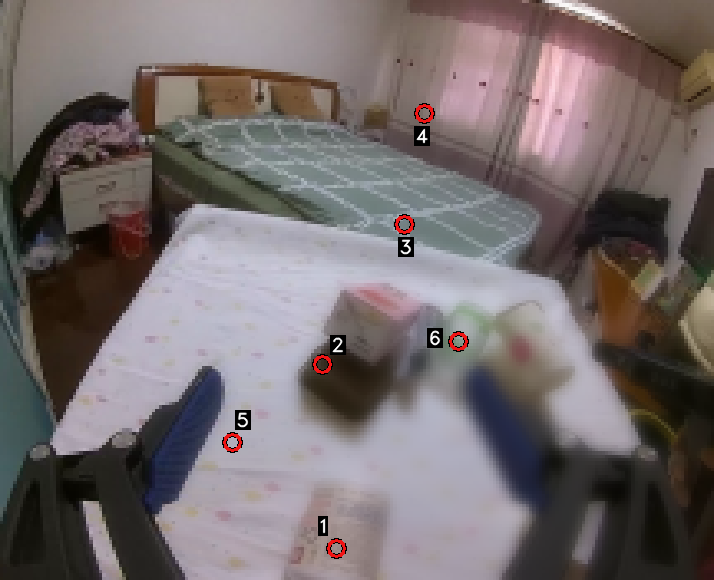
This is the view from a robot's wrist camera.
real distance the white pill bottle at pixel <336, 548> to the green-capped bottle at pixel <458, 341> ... 20.7 cm
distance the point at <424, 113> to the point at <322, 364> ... 342.7 cm
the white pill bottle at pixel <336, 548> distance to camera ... 12.6 cm
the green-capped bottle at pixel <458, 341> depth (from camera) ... 28.8 cm
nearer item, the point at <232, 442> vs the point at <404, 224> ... the point at <232, 442>
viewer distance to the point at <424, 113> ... 302.3 cm
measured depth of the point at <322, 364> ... 25.2 cm
